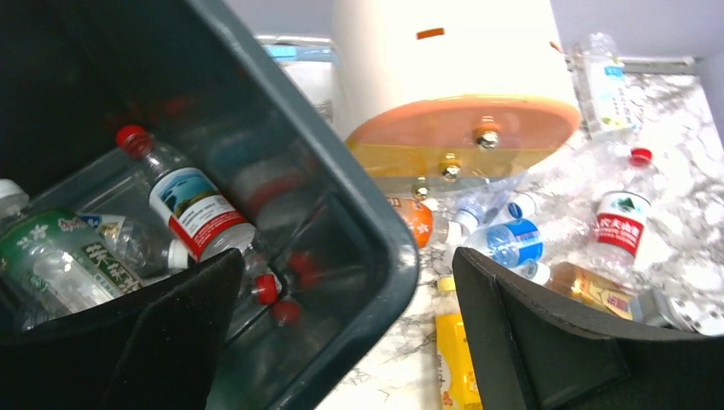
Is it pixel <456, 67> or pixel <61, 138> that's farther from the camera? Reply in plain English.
pixel <61, 138>
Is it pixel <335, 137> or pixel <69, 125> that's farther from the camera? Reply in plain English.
pixel <69, 125>
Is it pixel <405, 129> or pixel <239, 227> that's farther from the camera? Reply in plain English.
pixel <239, 227>
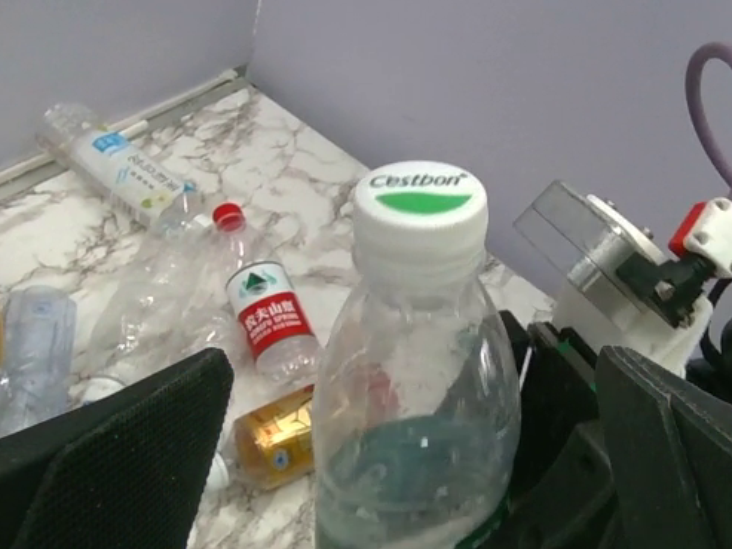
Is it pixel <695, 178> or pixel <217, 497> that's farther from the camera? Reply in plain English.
pixel <695, 178>
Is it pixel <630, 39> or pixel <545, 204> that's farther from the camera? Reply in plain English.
pixel <630, 39>
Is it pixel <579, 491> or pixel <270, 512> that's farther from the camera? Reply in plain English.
pixel <270, 512>
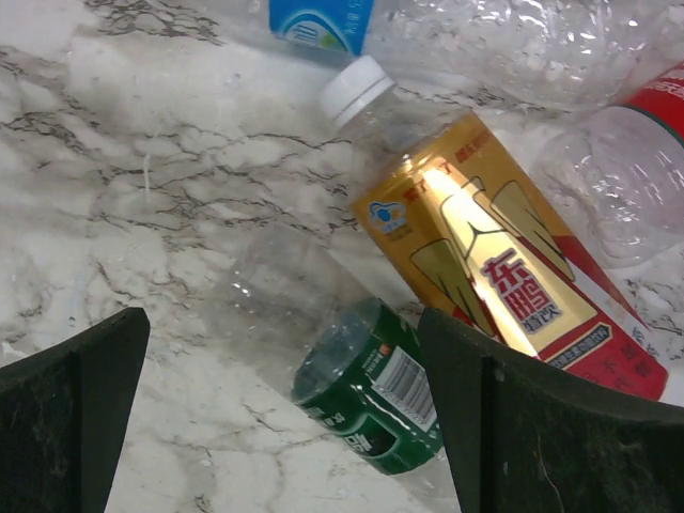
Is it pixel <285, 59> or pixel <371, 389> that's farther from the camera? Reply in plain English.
pixel <285, 59>
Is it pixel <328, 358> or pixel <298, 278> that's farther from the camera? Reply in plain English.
pixel <298, 278>
